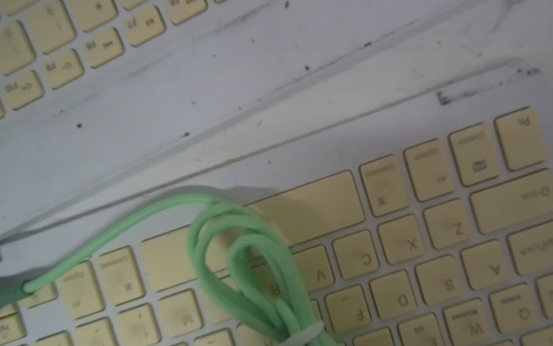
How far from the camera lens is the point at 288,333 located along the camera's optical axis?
4.08 inches

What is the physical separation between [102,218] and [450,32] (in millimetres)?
145

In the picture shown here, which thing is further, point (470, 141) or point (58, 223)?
point (58, 223)

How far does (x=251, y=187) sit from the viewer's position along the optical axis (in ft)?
0.40

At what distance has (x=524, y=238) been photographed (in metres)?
0.10

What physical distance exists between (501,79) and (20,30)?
18.0 centimetres

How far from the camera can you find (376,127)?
11.4cm

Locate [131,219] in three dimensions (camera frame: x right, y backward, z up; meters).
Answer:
(-0.053, -0.129, -0.017)

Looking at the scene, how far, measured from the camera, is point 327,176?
0.381ft

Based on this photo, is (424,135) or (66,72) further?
(66,72)

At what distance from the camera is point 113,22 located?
13.4 centimetres

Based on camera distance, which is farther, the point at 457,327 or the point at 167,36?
the point at 167,36

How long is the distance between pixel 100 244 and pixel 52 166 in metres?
0.03

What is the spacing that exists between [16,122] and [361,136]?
0.432ft

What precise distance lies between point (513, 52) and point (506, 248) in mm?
67

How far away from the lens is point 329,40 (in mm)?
118

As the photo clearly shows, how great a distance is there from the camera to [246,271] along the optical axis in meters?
0.11

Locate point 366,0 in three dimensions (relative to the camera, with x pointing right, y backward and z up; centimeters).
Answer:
(3.4, -11.6, 5.8)

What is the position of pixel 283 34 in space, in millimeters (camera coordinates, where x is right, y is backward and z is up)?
(4, -121, 47)

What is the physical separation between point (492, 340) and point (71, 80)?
0.18 meters

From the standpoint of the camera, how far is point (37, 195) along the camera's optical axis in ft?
0.45
